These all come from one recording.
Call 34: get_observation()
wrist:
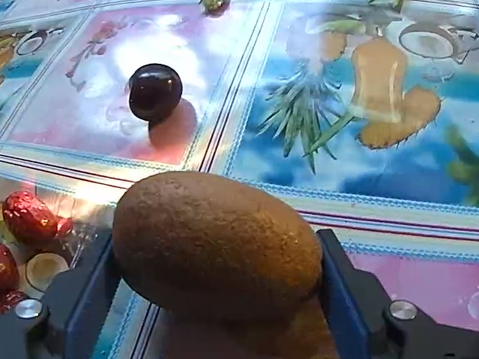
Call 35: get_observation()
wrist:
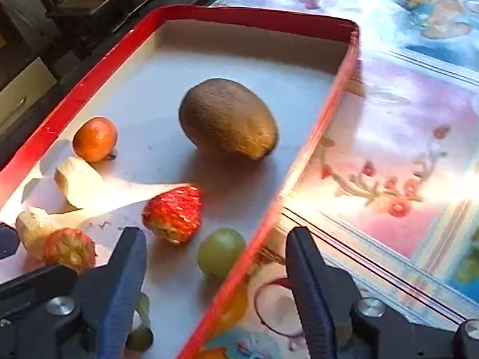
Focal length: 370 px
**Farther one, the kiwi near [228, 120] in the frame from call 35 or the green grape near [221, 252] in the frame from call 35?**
the kiwi

